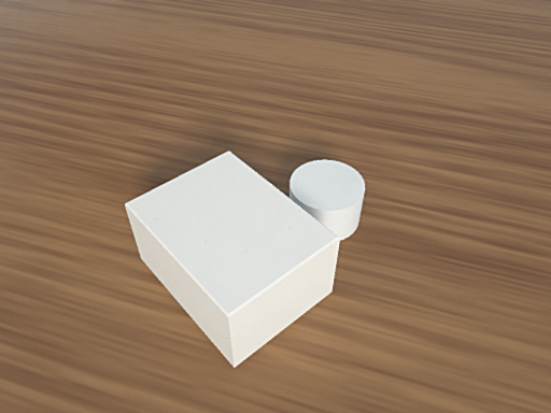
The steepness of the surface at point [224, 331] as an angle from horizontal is 90°.
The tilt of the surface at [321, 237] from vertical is 90°.
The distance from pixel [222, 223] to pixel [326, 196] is 6cm.
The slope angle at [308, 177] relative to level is 0°.
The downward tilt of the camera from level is 45°.
